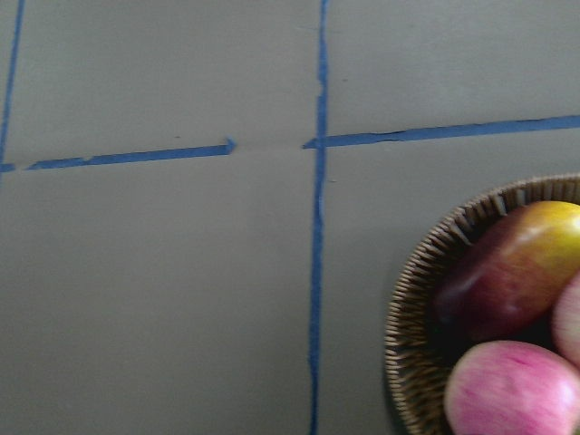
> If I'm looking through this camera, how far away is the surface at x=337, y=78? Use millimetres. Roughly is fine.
391
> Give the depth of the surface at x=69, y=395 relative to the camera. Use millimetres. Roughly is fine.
428
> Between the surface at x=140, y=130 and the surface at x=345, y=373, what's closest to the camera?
surface at x=345, y=373
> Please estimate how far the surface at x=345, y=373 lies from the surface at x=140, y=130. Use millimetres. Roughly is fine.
322
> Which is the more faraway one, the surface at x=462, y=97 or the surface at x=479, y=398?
surface at x=462, y=97
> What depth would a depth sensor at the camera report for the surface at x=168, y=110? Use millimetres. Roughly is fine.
443
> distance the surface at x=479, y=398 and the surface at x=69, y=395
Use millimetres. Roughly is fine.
391
